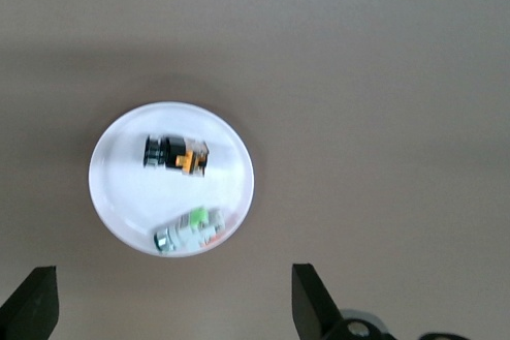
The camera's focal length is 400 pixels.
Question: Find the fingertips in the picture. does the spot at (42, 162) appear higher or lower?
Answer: In the picture, the spot at (42, 162) appears higher than the fingertips.

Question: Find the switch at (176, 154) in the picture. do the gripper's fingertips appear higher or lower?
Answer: The gripper's fingertips are lower in the picture.

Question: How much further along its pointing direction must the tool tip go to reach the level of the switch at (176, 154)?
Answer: Along the tool axis, the switch at (176, 154) sits beyond the tool tip by 25.2 centimetres.

